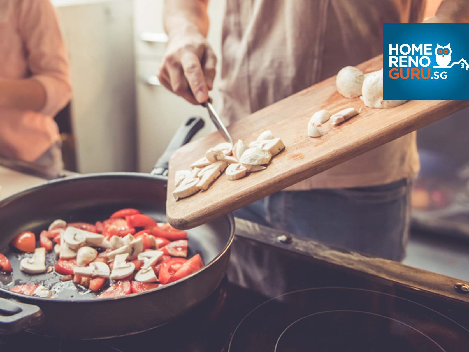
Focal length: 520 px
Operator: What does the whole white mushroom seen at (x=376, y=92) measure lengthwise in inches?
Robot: 1.5 inches
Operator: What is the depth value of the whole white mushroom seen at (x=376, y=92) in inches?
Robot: 21.3 inches
